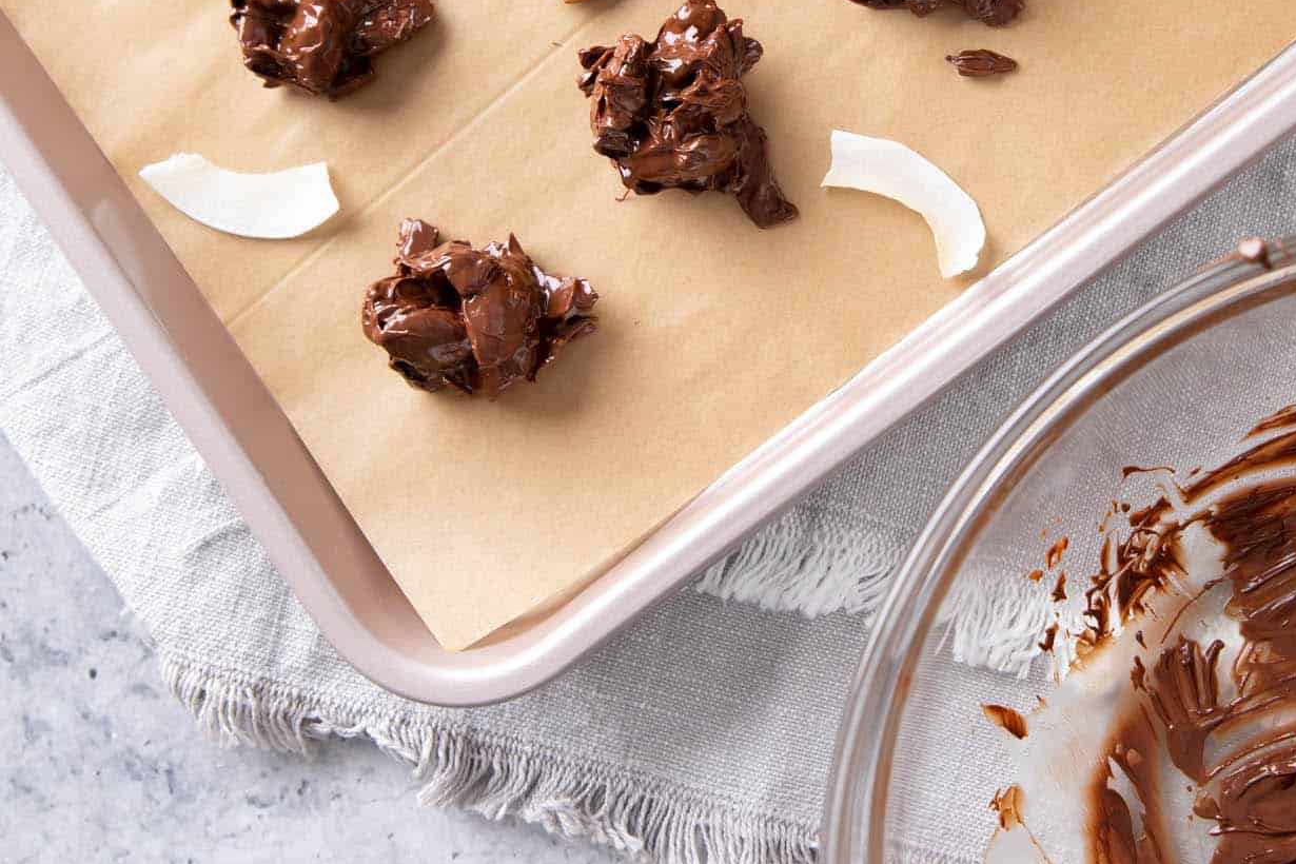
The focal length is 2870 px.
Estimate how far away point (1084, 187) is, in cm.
66.7
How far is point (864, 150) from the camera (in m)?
0.669
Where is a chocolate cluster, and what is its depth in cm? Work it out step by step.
Location: (683, 111)
Edge pixels: (625, 35), (771, 222)
Apparent span = √((771 − 625)² + (222 − 35)²) = 237 px
True span ≈ 5.5 cm
Depth = focal length × true span / apparent span = 2870 × 5.5 / 237 = 66.6 cm
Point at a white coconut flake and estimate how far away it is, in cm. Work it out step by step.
Location: (246, 197)
Edge pixels: (142, 177), (337, 210)
Apparent span = √((337 − 142)² + (210 − 177)²) = 198 px
True span ≈ 4.7 cm
Depth = focal length × true span / apparent span = 2870 × 4.7 / 198 = 68.1 cm
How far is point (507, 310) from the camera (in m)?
0.657
